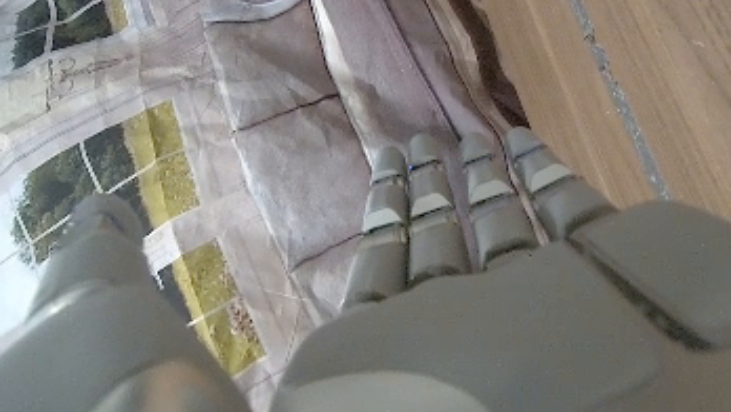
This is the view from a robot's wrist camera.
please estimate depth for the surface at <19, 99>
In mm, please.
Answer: 679 millimeters
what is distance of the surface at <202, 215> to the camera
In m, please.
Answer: 0.581 meters
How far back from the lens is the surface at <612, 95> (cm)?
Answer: 33.1 centimeters
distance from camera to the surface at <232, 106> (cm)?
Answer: 61.9 centimeters
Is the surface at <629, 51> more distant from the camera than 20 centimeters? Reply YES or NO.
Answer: YES
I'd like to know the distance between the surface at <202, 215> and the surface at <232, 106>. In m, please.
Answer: 0.137 meters
